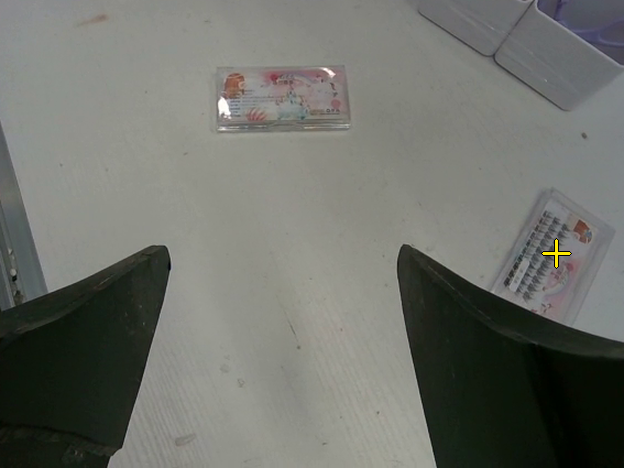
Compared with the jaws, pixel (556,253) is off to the right.
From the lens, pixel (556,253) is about 36 cm away.
